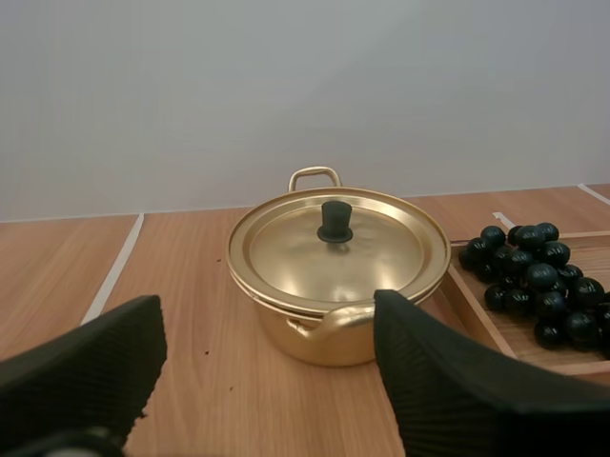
The picture puts the lid at x=334, y=255 at a depth of 26.8 cm.
Between the knob at x=334, y=222 and point x=501, y=49, the lens is nearest to the knob at x=334, y=222.
In camera coordinates, the grapes at x=538, y=280 have a depth of 27.7 cm.
In the depth comparison of point x=560, y=113 and the pot at x=324, y=337, the closer one is the pot at x=324, y=337.
The picture puts point x=342, y=424 at a depth of 23.6 cm.
The camera depth at point x=344, y=264 is 26.1 cm.
